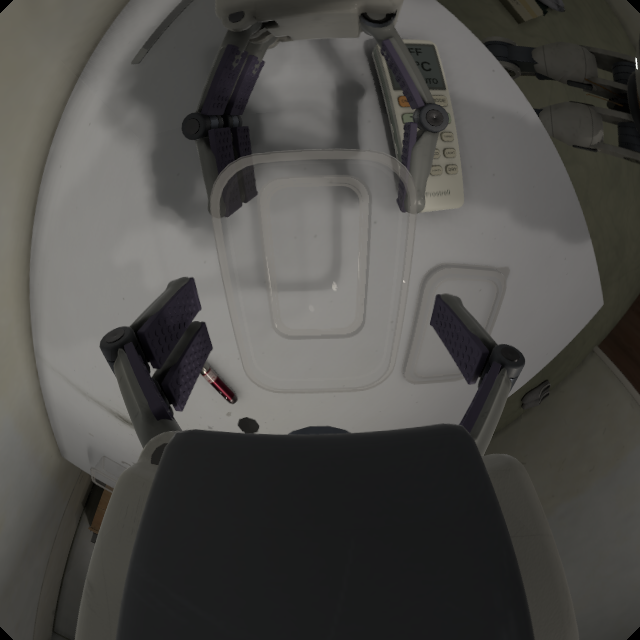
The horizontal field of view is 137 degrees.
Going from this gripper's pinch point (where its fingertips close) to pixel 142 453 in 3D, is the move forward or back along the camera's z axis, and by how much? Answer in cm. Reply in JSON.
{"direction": "back", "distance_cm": 9.1}

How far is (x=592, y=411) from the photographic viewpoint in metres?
1.152

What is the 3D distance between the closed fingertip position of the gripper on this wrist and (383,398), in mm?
237

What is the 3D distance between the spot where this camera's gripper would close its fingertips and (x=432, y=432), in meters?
0.112

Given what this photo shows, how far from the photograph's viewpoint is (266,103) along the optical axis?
15.4 cm

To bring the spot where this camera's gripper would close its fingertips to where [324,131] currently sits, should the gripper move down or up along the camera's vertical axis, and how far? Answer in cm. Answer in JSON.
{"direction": "up", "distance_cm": 13.9}

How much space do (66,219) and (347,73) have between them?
0.313 metres

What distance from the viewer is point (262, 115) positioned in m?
0.160

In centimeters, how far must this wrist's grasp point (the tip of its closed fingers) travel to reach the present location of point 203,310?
16.8

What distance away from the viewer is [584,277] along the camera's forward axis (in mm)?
231

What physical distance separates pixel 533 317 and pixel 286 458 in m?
0.367

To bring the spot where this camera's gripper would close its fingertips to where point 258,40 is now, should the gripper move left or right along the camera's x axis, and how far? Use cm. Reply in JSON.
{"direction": "left", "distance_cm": 3.1}

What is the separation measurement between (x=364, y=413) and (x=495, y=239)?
26.7 centimetres

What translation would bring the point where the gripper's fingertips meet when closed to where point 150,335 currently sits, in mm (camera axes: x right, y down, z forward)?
(-61, 10, -49)

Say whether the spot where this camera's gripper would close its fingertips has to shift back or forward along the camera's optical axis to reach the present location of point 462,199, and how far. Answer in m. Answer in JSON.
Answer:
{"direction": "forward", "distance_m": 0.043}

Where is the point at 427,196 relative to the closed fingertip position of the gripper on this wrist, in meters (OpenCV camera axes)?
(0.082, -0.089, 0.044)

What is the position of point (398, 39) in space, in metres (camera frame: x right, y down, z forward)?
(0.036, -0.128, 0.069)

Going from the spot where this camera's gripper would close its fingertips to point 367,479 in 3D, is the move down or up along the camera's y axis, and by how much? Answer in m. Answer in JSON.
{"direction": "down", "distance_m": 0.017}

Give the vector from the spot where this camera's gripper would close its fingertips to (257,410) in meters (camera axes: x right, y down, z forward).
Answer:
(-0.083, 0.126, 0.205)

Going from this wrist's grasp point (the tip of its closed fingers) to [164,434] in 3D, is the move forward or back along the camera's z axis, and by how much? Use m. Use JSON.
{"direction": "back", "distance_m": 0.086}
